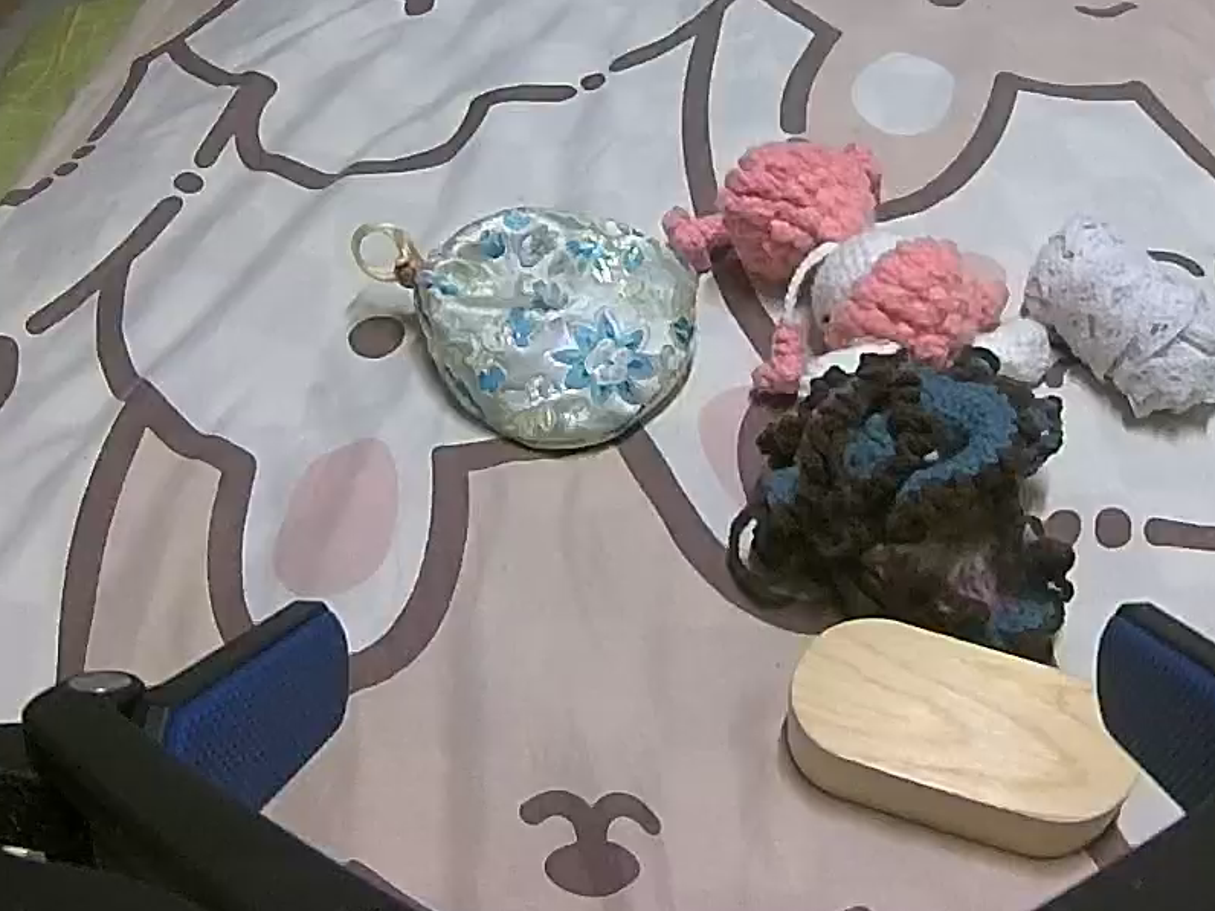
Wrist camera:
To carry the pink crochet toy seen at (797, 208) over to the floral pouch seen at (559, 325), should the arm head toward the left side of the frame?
Yes.
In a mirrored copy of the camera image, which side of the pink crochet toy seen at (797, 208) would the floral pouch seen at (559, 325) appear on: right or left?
Right.
